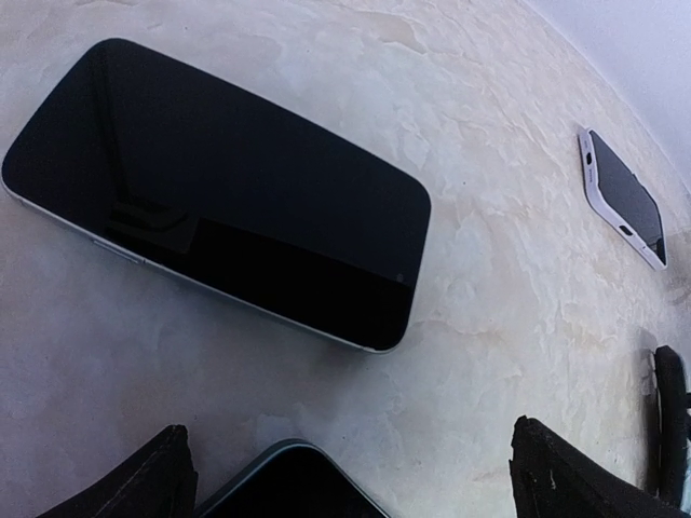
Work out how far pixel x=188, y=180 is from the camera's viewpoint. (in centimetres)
10.8cm.

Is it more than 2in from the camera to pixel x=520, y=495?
Yes.

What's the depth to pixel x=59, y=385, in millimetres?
85mm.

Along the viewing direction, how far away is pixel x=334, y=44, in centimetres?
16.1cm.

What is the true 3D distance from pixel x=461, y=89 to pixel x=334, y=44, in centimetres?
7.9cm.

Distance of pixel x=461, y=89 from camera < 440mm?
Yes.

